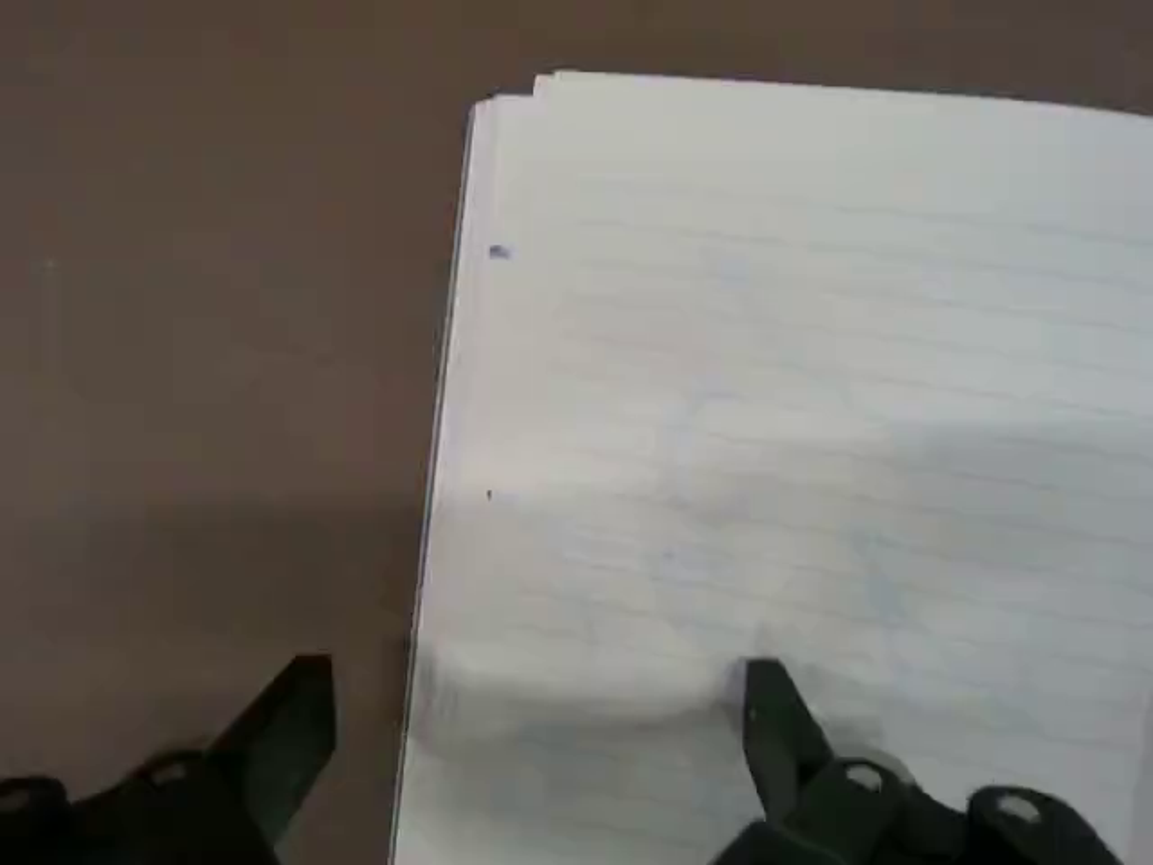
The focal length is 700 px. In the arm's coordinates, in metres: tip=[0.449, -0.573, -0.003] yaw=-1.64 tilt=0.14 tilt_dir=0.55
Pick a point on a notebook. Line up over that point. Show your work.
Notebook: at (798, 377)
Spot straight below the gripper: (542, 669)
Gap right in the picture ≈ 0.055 m
Gap up in the picture ≈ 0.064 m
Picture right, in the arm's axes = (cos(yaw), sin(yaw)) = (cos(-1.64), sin(-1.64)) = (-0.069, -0.998)
Picture up, in the arm's axes = (-sin(yaw), cos(yaw)) = (0.998, -0.069)
Move = gap right * picture right + gap up * picture up = 0.055 * (-0.069, -0.998) + 0.064 * (0.998, -0.069) = (0.060, -0.059) m
New position = tip + move = (0.449, -0.573) + (0.060, -0.059) = (0.509, -0.632) m
Distance to move = sqrt(0.060^2 + (-0.059)^2) = 0.084 m
Lined up before moving (within 0.02 m)? 0.084 >= 0.02, so no
